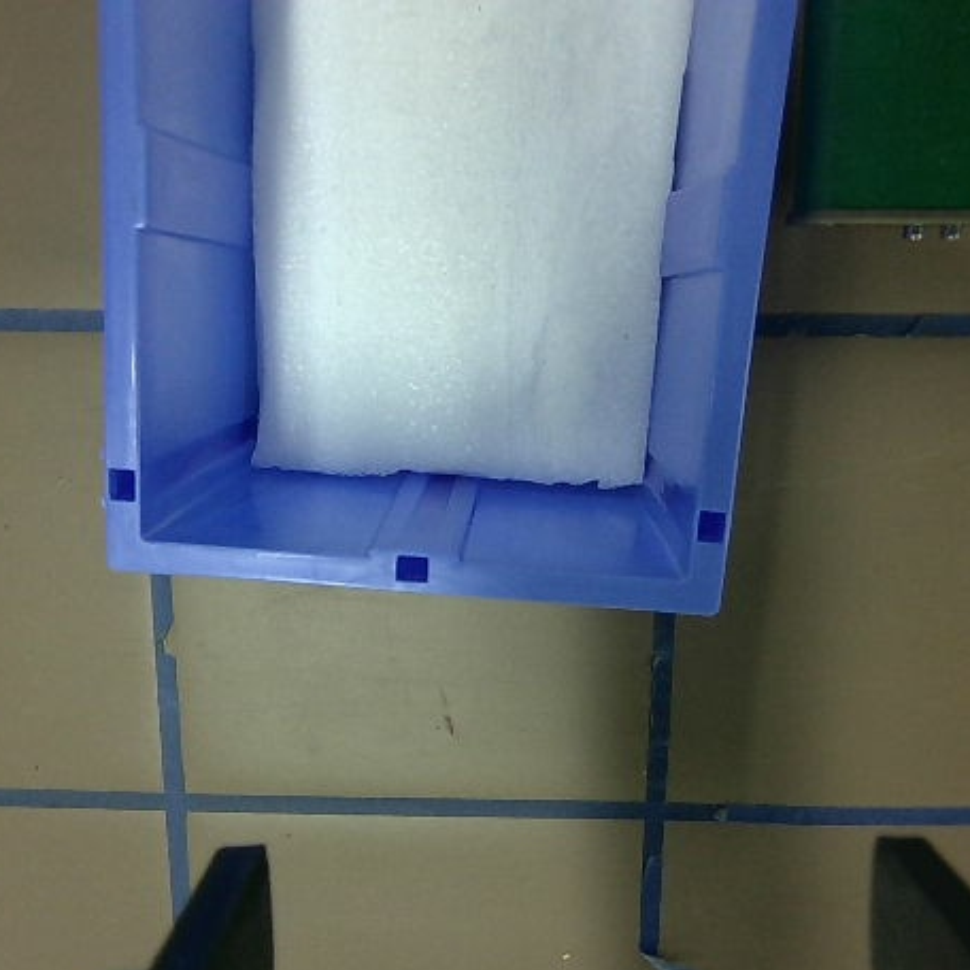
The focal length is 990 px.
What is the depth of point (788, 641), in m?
0.467
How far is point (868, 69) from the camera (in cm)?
34.4
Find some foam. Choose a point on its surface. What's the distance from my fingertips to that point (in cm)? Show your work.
Where the fingertips would meet: at (562, 868), depth ≈ 16.0 cm
Foam: at (464, 158), depth ≈ 38.3 cm
Forward = object depth - fingertip depth = 38.3 - 16.0 = 22.3 cm
Right of the fingertips ≈ -2.1 cm
Down from the fingertips ≈ -19.6 cm
Distance = √(forward² + right² + down²) = √(22.3² + (-2.1)² + (-19.6)²) = 29.8 cm
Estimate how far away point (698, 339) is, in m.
0.330
